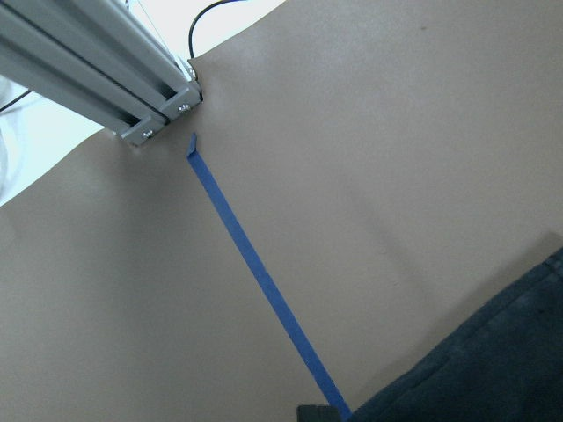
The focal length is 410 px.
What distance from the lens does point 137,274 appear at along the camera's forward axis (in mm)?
294

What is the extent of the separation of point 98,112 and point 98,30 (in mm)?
72

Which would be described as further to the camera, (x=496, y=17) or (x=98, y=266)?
(x=98, y=266)

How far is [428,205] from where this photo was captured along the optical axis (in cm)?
26.2

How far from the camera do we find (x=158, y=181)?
29.9cm

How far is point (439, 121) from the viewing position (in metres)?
0.27

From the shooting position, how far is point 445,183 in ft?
0.86

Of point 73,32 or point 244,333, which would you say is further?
point 244,333

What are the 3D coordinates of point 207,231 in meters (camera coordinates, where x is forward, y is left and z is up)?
(0.288, 0.053, -0.016)

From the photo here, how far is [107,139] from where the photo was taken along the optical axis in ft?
1.02

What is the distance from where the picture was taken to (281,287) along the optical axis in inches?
10.80

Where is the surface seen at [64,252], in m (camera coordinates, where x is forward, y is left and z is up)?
(0.306, 0.164, -0.032)

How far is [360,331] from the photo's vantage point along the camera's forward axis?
0.859 feet

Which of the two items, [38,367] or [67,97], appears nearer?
[67,97]

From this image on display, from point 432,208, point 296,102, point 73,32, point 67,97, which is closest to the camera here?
point 73,32

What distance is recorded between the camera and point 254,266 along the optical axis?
279mm

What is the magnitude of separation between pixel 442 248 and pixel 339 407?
0.12 metres

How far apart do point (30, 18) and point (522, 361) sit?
316 mm

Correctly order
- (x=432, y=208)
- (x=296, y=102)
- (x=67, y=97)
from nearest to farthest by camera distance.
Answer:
(x=67, y=97), (x=432, y=208), (x=296, y=102)

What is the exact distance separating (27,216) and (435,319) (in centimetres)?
30.6

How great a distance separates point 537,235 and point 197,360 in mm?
234

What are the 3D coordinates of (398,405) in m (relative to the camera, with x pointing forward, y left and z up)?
(0.250, -0.071, -0.121)

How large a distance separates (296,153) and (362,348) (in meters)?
0.14
